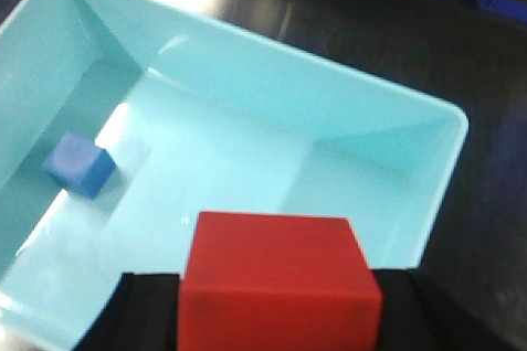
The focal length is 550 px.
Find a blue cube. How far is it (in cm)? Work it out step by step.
Pixel: (81, 166)
Opposite edges: (54, 148), (104, 181)
Span in pixels = √((104 - 54)² + (181 - 148)²) = 60 px
Actual span ≈ 4.4 cm
Depth = focal length × actual span / span in pixels = 550 × 4.4 / 60 = 40.3 cm
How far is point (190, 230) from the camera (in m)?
0.415
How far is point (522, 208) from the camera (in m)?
0.435
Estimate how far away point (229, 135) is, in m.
0.453
